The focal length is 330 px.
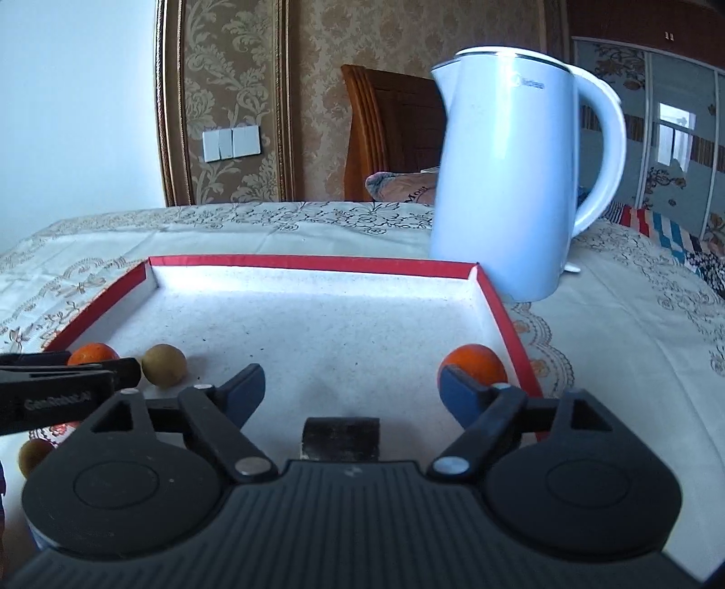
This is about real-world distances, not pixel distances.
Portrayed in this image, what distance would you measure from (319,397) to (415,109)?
1.264m

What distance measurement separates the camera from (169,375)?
0.623 ft

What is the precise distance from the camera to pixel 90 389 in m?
0.120

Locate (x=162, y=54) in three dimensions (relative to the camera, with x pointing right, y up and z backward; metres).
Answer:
(-0.500, 0.616, -0.631)

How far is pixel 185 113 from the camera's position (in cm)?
75.3

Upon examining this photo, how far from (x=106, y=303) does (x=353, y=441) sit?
24.4 cm

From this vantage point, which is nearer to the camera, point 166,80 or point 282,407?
point 282,407

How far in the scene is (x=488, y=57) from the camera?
0.726 feet

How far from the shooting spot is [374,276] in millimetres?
280

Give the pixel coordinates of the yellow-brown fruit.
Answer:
[163,364]

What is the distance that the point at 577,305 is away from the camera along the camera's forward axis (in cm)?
27.4

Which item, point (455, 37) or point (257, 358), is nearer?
point (257, 358)

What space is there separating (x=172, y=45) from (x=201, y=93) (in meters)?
0.176

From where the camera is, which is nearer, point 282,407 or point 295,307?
point 282,407

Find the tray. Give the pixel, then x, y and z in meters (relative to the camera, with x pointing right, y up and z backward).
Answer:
[313, 262], at (-0.032, 0.021, -0.285)

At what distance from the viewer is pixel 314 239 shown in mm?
411

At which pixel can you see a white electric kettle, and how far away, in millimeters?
(512, 181), 256 millimeters

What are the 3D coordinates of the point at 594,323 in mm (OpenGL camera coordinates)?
(221, -34, -249)

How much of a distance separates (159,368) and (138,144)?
844 millimetres

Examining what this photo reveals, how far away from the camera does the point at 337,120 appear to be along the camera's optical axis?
110.5 centimetres
